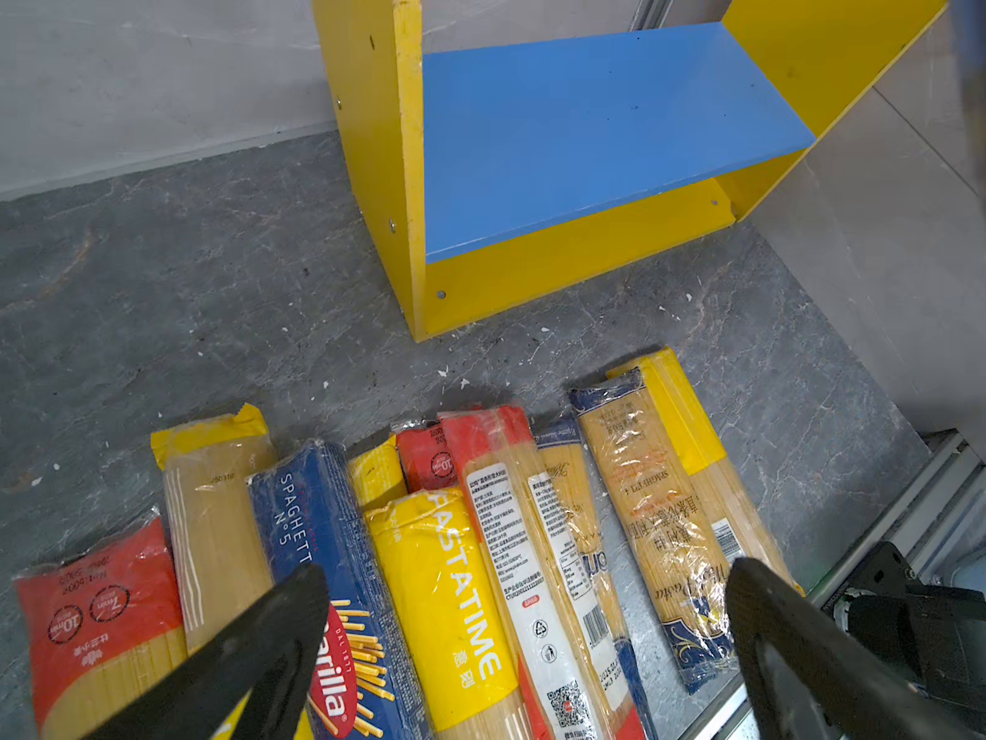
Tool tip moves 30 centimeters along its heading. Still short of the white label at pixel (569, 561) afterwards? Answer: No.
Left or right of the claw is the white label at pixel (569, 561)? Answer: Right.
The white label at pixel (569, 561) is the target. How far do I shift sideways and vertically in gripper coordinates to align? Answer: Right by 3.5 centimeters, down by 20.6 centimeters.
